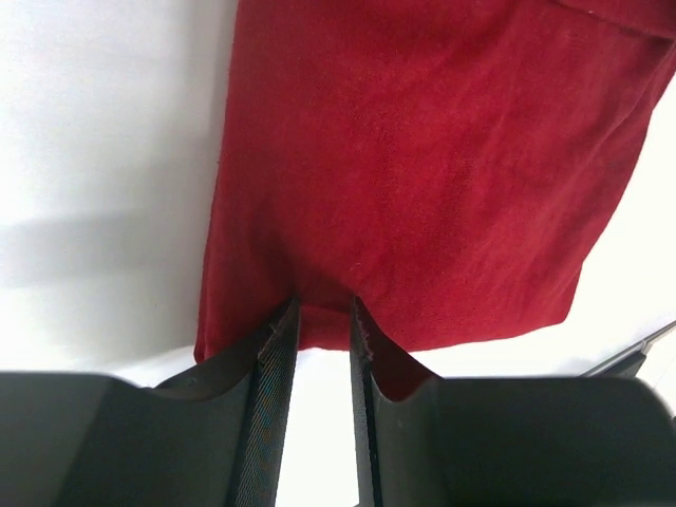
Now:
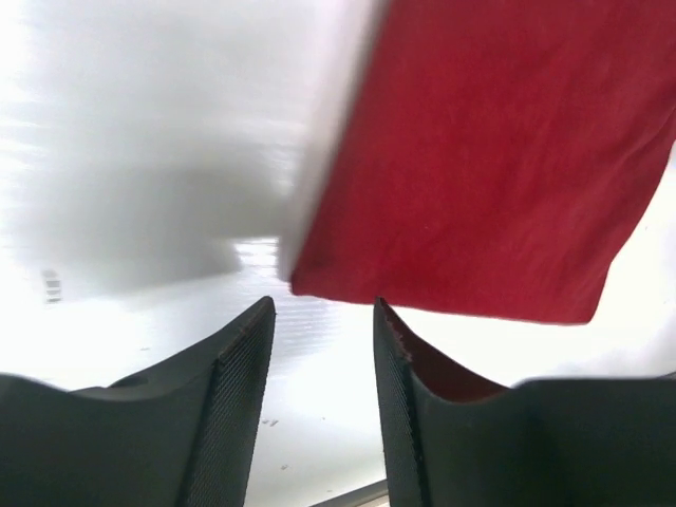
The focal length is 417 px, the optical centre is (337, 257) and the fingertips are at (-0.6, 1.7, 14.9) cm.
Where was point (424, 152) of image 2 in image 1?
[341, 177]
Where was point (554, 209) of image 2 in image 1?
[516, 219]
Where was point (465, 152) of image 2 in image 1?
[397, 170]
